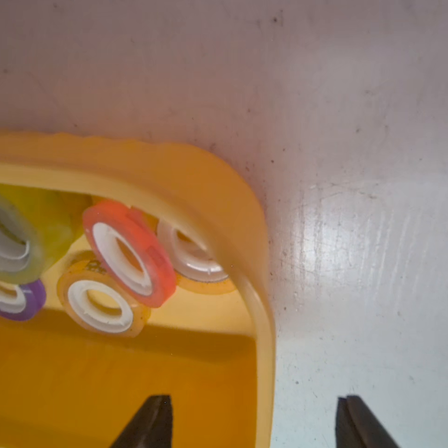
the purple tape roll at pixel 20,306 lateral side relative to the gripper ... left
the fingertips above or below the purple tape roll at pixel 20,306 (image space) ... below
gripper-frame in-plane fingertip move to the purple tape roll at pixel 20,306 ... left 15.7 centimeters, then down 3.8 centimeters
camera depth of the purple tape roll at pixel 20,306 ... 20.0 centimeters
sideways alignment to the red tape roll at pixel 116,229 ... left 6.5 centimeters
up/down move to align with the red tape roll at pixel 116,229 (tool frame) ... up 3.0 centimeters
